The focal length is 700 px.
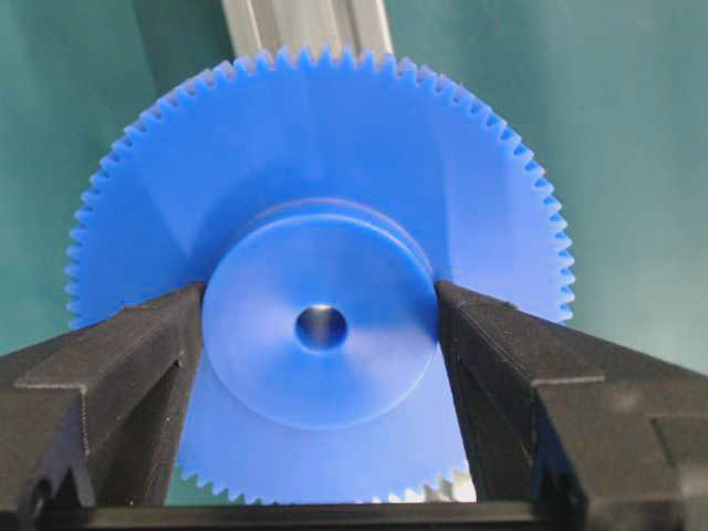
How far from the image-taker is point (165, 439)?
13.6 cm

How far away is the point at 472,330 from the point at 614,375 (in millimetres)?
33

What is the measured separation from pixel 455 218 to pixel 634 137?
17.0 centimetres

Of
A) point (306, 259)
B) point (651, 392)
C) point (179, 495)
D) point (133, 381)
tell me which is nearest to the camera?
point (651, 392)

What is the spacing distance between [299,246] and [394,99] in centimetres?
3.8

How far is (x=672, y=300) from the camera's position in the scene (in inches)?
12.24

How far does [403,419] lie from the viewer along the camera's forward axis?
6.82 inches

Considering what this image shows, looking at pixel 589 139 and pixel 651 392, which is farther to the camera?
pixel 589 139

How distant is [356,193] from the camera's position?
0.160 metres

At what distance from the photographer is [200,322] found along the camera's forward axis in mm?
157

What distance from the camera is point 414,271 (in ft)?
0.499

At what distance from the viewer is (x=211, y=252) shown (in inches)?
6.54

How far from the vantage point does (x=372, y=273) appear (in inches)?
6.04

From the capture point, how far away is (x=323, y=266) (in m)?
0.153

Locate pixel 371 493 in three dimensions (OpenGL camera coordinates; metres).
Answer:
(0.008, -0.060, -0.182)

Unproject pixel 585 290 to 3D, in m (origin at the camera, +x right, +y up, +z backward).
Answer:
(0.109, -0.013, -0.314)

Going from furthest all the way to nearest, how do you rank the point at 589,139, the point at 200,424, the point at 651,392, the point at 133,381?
the point at 589,139 > the point at 200,424 > the point at 133,381 > the point at 651,392

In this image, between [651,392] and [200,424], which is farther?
[200,424]

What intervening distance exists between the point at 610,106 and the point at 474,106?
163mm

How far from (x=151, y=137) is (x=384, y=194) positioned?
5.4cm

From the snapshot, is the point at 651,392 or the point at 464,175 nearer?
the point at 651,392

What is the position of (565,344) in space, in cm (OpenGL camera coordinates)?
(3.6, -1.3, -11.2)
